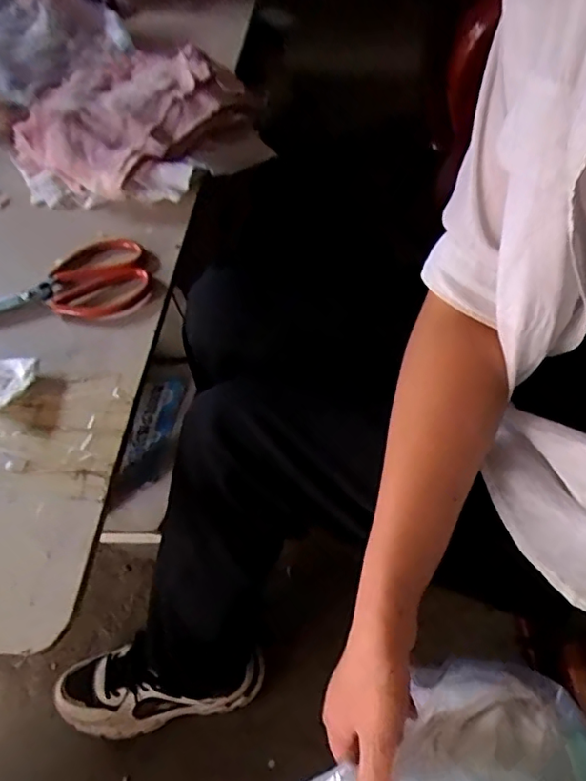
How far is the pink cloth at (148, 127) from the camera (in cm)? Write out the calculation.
Edge pixels: (11, 135), (257, 106)
Real span ≈ 31.2 cm
Apparent span = √((257 - 11)² + (135 - 106)²) = 248 px
Focal length ≈ 540 px
Depth = focal length · real span / apparent span = 540 · 31.2 / 248 = 67.9 cm
